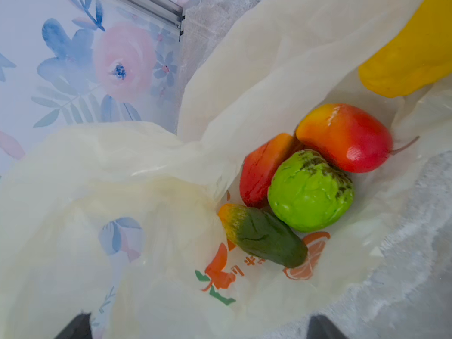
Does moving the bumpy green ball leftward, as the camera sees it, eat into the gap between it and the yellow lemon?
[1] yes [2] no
2

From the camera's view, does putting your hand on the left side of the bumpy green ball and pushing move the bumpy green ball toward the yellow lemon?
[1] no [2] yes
2

